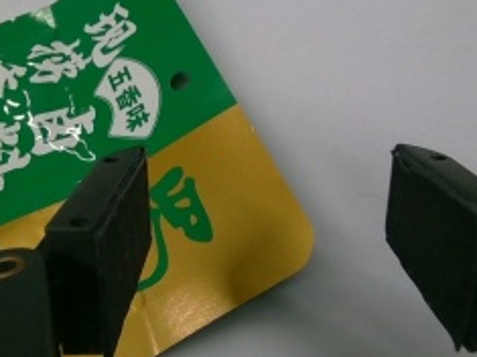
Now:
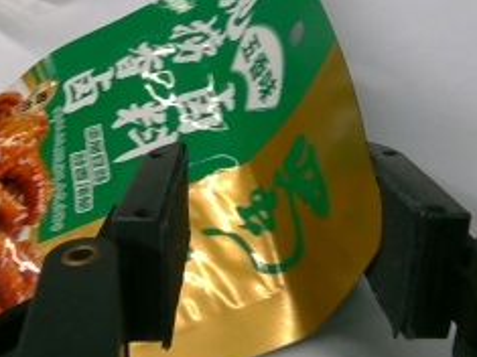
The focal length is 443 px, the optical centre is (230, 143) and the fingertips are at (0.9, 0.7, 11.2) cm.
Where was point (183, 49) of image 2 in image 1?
[41, 69]
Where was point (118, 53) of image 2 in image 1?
out of view
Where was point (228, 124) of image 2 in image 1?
[89, 148]
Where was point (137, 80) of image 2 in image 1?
out of view
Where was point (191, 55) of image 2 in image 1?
[49, 75]
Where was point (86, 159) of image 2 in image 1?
out of view
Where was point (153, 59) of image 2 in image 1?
[7, 79]
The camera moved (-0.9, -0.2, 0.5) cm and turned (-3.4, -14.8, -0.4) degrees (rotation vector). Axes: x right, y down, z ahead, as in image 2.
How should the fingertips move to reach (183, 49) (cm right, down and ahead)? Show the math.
In image 1: (41, 69)
Lens distortion: small, but the shift is too small to rely on once the turn is undone
Depth by eye ≈ 18.6 cm
Right of the camera = (x - centre x) × depth / focal length = (183 - 230) × 18.6 / 443 = -2.0 cm
Down from the camera = (y - centre y) × depth / focal length = (49 - 143) × 18.6 / 443 = -3.9 cm
From the fingertips = (right, down, depth) - fingertips = (-2.0, -3.9, 18.6) - (0.9, 0.7, 11.2) = (-2.9, -4.6, 7.4) cm
Would closing now pinch that exact spot? no
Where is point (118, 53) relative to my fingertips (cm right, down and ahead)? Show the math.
In image 1: out of view, so can't triangulate
Depth by eye ≈ 19.8 cm
Right of the camera = (x - centre x) × depth / focal length = (118 - 230) × 19.8 / 443 = -5.0 cm
Down from the camera = (y - centre y) × depth / focal length = (53 - 143) × 19.8 / 443 = -4.0 cm
From the fingertips = (right, down, depth) - fingertips = (-5.0, -4.0, 19.8) - (0.9, 0.7, 11.2) = (-5.9, -4.7, 8.6) cm
Would closing now pinch that exact spot? no
